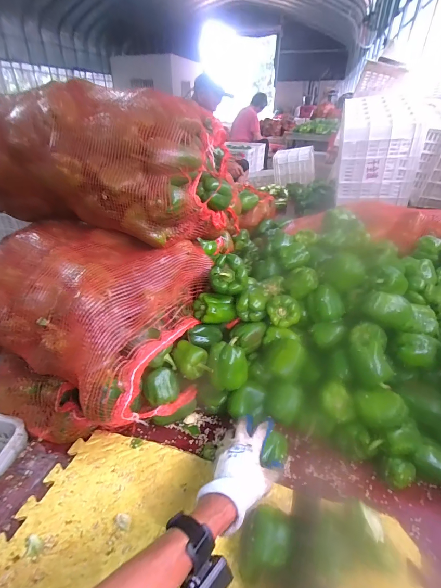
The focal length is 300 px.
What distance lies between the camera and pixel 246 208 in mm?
1294

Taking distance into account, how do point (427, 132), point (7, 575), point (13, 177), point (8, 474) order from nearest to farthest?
point (7, 575) < point (8, 474) < point (13, 177) < point (427, 132)

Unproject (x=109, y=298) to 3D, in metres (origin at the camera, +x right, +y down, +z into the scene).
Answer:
(-0.199, 0.008, 0.541)

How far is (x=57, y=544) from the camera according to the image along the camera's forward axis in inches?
17.43

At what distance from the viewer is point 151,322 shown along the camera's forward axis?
57.7cm

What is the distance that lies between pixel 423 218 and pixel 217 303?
2.057 ft

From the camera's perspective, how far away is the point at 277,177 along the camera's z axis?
237.4cm

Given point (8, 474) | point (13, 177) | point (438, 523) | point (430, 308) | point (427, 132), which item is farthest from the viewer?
point (427, 132)

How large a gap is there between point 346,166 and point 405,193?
278 mm

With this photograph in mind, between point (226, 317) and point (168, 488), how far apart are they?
33.5 cm

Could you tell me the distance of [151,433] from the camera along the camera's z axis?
609mm

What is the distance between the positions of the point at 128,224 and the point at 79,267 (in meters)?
0.137

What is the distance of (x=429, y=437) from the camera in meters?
0.528

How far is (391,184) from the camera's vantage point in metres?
1.258

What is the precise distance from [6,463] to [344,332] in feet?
2.308

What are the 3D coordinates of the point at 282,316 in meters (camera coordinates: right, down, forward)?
(0.130, 0.046, 0.628)

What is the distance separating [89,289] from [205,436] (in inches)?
14.40

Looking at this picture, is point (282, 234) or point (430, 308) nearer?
point (430, 308)

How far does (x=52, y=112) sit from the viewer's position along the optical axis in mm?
583

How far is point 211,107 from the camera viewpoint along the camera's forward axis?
6.750ft

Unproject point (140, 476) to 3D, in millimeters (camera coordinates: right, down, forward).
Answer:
(-140, 321, 527)

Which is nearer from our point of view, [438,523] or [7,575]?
[7,575]

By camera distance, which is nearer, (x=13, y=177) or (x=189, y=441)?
(x=189, y=441)
